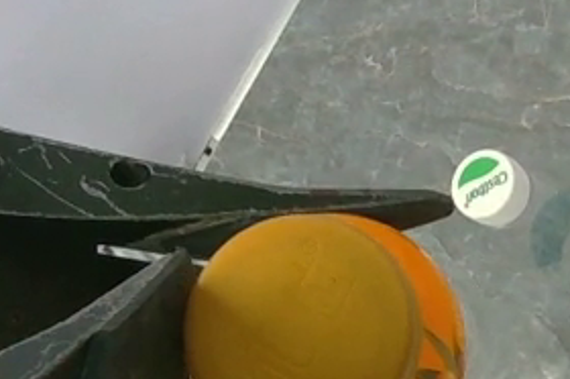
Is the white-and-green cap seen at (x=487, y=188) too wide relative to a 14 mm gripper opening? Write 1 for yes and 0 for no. 1
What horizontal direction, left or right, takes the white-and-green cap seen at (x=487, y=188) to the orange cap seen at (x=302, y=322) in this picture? left
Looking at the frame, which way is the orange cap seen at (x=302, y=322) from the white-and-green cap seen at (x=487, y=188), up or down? down
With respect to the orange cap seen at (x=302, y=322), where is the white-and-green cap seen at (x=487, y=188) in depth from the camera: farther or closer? farther
